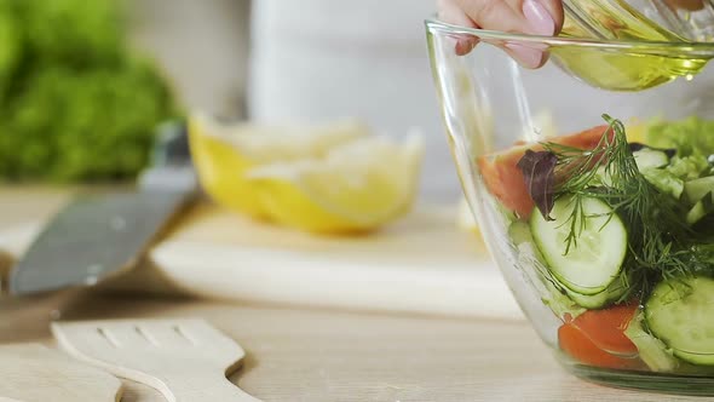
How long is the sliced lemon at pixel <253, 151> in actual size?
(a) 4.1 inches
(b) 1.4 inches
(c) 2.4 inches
(a) 4.1 inches
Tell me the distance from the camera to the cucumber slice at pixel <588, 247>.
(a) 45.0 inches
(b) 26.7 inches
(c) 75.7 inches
(b) 26.7 inches
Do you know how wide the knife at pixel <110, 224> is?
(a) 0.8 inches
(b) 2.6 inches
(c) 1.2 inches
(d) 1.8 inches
(d) 1.8 inches
